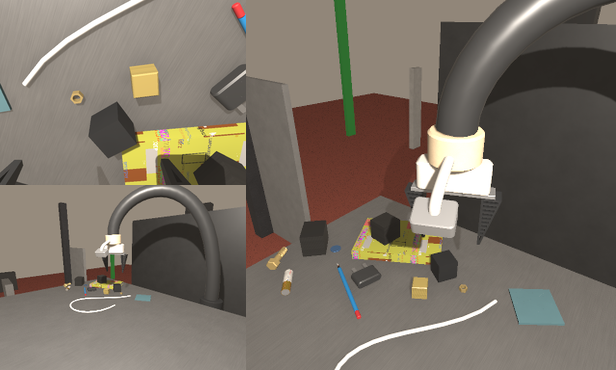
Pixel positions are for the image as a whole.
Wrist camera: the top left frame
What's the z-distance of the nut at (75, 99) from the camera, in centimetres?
23.2 centimetres

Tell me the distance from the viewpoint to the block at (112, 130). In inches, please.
8.4 inches

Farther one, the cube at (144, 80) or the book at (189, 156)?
the book

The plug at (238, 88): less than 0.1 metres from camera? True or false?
false

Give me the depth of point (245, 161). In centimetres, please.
26.9 centimetres

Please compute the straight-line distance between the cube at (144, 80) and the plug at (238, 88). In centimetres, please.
10.2 centimetres

